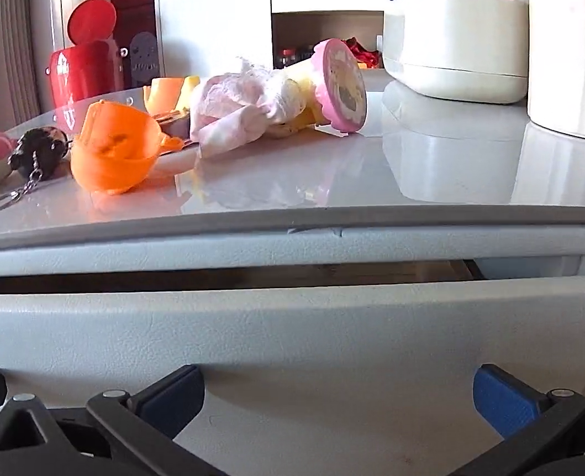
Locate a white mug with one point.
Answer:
[581, 46]

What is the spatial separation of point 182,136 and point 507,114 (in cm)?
24.7

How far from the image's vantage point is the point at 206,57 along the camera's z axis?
133.5 centimetres

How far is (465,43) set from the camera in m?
0.29

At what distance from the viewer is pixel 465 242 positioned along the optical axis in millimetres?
143

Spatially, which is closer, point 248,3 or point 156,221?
point 156,221

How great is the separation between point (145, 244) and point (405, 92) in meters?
0.31

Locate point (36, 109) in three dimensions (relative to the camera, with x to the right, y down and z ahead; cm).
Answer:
(-96.7, -49.3, 127.4)

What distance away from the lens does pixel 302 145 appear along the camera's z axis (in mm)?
223

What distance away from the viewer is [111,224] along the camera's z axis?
15.5 centimetres

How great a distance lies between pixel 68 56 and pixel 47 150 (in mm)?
1080

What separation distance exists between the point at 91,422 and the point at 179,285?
0.296 ft

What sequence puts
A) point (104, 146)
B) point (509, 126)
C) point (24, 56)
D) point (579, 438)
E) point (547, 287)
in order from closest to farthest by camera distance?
point (579, 438), point (547, 287), point (104, 146), point (509, 126), point (24, 56)

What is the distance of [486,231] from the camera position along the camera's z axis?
14.1 cm

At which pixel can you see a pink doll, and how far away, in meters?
[272, 104], 0.210 meters

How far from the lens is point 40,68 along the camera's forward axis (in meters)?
1.20

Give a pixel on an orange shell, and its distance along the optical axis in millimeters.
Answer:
(114, 153), 172 millimeters

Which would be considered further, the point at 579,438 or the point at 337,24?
the point at 337,24

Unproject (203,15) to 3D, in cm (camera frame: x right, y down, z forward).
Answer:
(-32.7, -77.4, 126.2)

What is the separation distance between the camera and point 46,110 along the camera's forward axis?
1.29 metres
